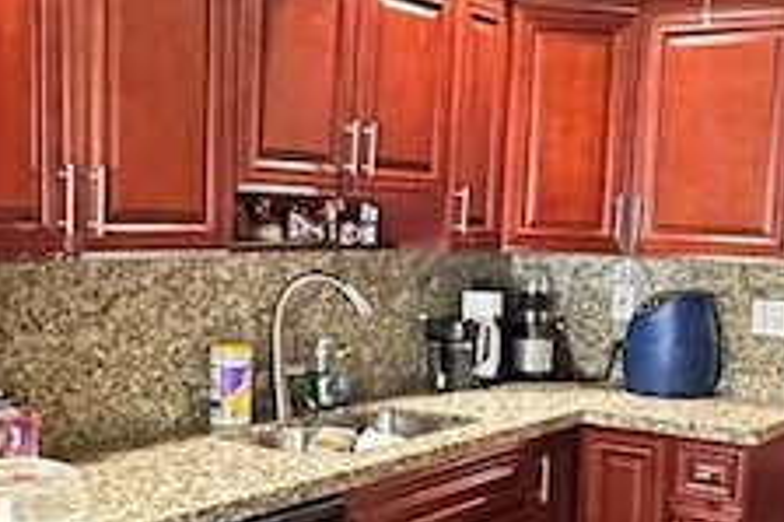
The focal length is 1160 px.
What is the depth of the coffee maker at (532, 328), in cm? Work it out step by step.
Opposite edges: (532, 285), (532, 381)
Physical size ≈ 34.2 cm
Apparent size = 381 - 285 = 96 px
Depth = focal length × physical size / apparent size = 1160 × 34.2 / 96 = 413.2 cm
